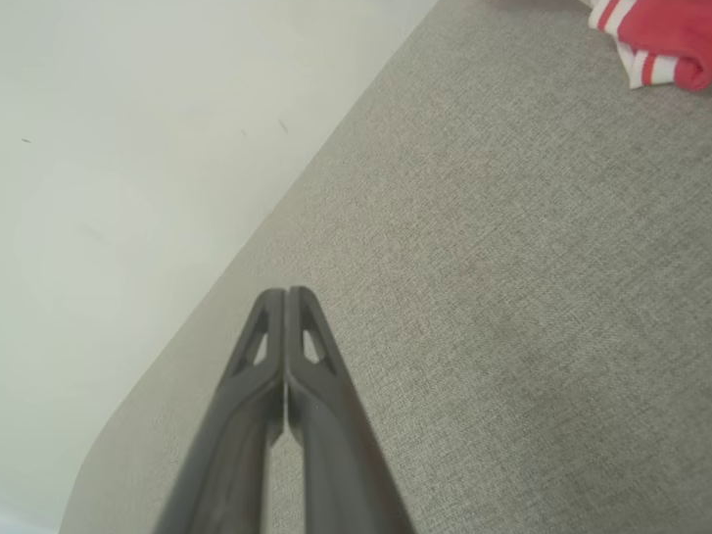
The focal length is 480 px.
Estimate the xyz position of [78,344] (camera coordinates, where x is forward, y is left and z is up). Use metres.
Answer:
(0.669, 0.412, -0.114)

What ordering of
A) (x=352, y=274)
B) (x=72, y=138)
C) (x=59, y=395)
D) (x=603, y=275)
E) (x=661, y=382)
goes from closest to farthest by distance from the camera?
(x=661, y=382) < (x=603, y=275) < (x=352, y=274) < (x=72, y=138) < (x=59, y=395)

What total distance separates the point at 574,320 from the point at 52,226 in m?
0.610

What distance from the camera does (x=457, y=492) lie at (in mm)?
177

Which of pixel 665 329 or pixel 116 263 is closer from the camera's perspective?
pixel 665 329

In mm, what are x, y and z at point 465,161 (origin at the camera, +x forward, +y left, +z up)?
(273, -59, 58)

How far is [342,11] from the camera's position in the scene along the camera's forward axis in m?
0.514

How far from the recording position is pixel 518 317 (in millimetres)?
193

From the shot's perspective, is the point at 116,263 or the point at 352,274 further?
the point at 116,263

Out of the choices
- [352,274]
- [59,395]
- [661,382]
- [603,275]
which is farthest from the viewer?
[59,395]

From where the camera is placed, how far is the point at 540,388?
0.173 metres

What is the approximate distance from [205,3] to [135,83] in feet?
0.371

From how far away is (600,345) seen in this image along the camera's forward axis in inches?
6.48

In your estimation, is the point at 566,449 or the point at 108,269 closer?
the point at 566,449

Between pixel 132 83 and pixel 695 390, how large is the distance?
55.4cm

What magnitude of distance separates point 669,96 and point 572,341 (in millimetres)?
101

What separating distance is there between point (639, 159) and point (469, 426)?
0.384 ft

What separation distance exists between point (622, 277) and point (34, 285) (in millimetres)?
682

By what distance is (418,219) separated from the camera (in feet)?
0.924

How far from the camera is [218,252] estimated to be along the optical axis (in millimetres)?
633

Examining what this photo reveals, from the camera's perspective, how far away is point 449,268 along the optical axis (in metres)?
0.238

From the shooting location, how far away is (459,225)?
24.8cm

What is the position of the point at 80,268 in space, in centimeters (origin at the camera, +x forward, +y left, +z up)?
(60.8, 36.9, -0.1)
